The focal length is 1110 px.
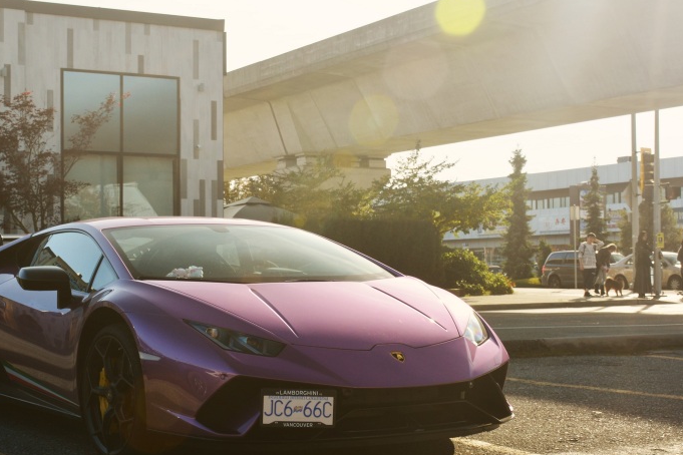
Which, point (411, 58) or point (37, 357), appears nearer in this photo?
point (37, 357)

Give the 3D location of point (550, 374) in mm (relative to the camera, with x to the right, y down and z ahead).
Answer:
(1596, 1128, 8563)

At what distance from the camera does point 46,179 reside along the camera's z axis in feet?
75.8

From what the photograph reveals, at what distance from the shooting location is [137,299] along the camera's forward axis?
16.2ft

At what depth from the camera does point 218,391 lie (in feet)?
14.5

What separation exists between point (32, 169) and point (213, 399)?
19265 mm

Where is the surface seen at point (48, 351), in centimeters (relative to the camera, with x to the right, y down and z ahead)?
(-150, 64, 559)

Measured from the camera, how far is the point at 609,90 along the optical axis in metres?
22.6

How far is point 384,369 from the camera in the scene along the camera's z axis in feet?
14.9

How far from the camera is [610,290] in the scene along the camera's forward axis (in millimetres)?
39938

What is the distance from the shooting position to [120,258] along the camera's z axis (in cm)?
543

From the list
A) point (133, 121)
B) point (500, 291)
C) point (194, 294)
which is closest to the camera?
point (194, 294)

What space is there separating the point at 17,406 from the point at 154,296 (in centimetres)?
248

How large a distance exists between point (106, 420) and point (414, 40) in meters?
21.0

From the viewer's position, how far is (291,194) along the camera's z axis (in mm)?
32221

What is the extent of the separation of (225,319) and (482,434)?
1.84 m

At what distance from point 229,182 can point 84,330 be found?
48132mm

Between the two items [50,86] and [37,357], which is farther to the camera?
[50,86]

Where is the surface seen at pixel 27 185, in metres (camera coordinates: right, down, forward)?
(-6.46, -0.86, 22.48)

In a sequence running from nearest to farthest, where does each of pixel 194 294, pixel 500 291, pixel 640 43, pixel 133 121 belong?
pixel 194 294
pixel 640 43
pixel 133 121
pixel 500 291

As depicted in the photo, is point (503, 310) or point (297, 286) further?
point (503, 310)

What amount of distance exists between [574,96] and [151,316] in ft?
64.6

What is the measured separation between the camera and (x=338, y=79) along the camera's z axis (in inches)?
1206
